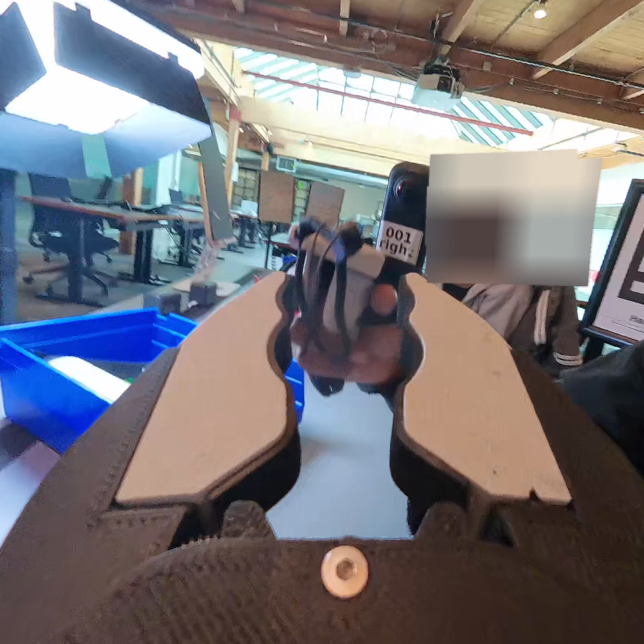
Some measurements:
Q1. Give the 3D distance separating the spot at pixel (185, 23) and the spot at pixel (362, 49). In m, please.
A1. Around 2.166 m.

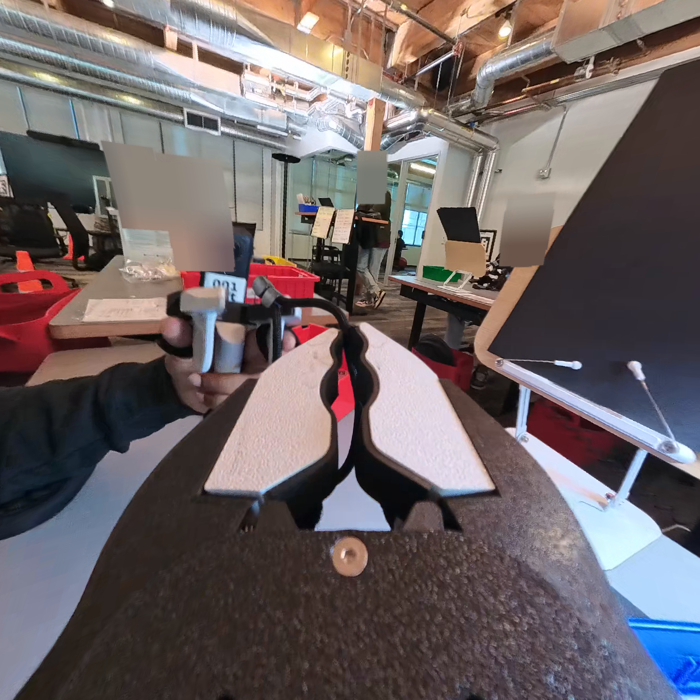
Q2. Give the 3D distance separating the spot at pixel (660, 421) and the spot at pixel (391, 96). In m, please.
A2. Around 4.775 m.

